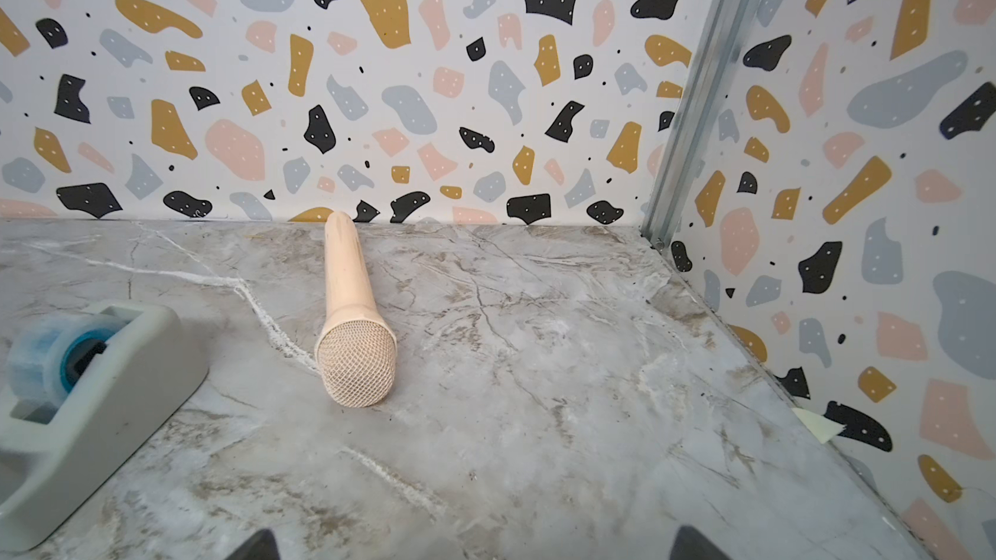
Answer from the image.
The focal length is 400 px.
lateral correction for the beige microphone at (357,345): left
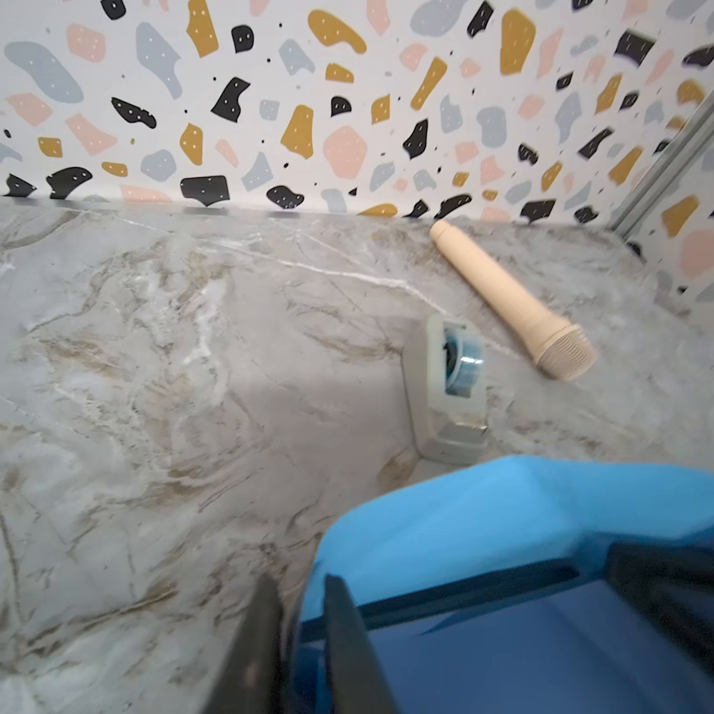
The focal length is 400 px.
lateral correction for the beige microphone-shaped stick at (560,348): right
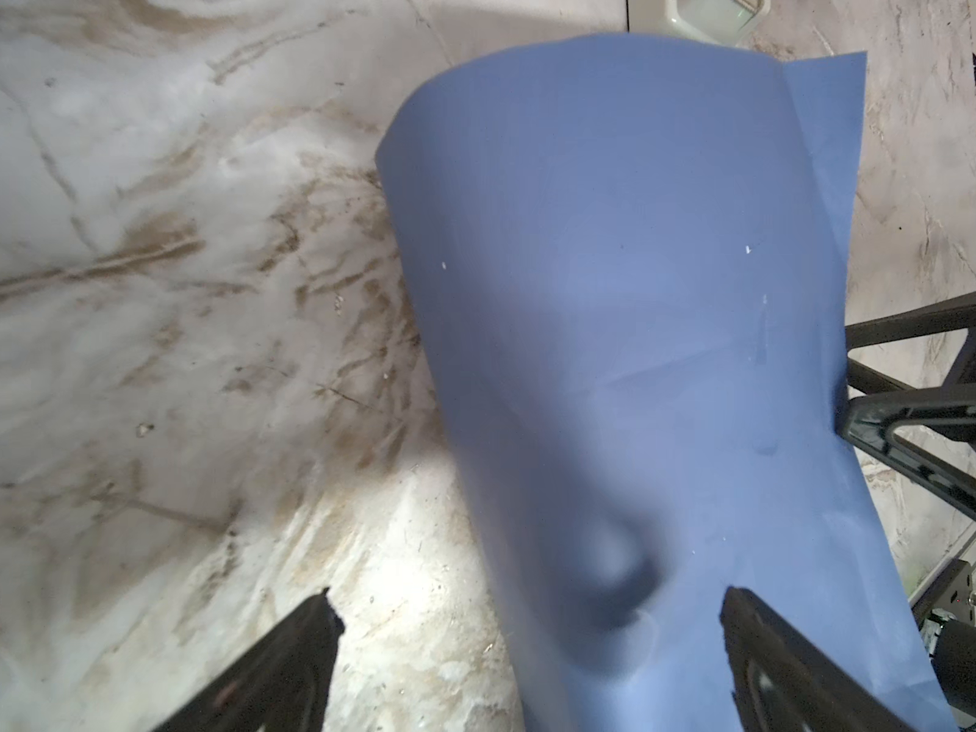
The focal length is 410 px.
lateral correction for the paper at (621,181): right
